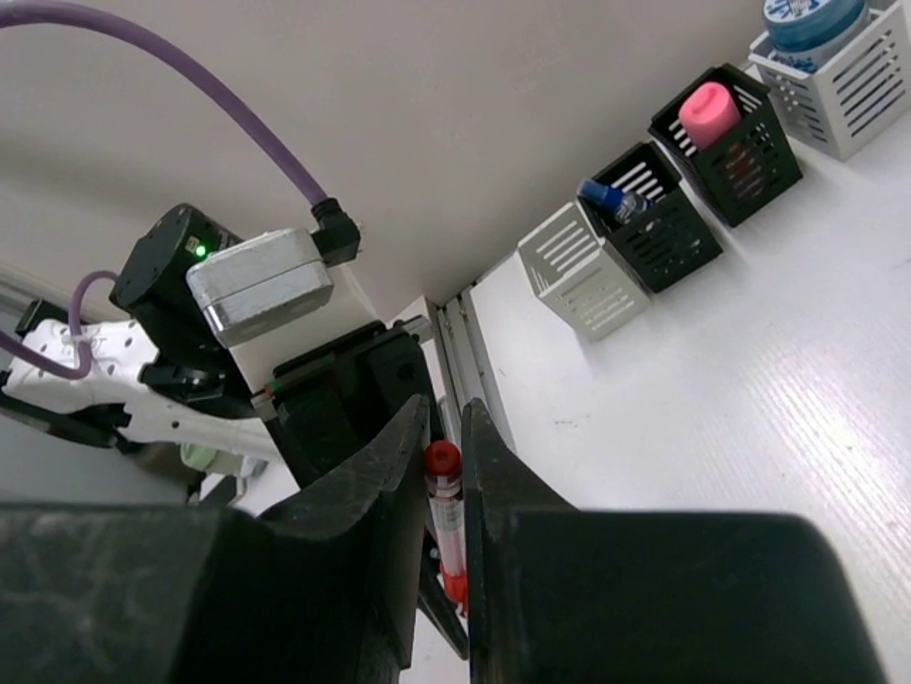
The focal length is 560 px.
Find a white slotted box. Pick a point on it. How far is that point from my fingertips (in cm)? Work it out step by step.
Where the fingertips would meet: pixel (445, 410), depth ≈ 14.9 cm
White slotted box: pixel (574, 277), depth ≈ 51.0 cm
Forward = object depth - fingertip depth = 51.0 - 14.9 = 36.1 cm
Right of the fingertips ≈ 10.3 cm
Down from the fingertips ≈ -7.5 cm
Total distance = sqrt(forward^2 + right^2 + down^2) = sqrt(36.1^2 + 10.3^2 + (-7.5)^2) = 38.3 cm
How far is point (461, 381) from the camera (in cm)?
70.9
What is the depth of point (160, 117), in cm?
57.4
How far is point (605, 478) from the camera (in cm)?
51.2
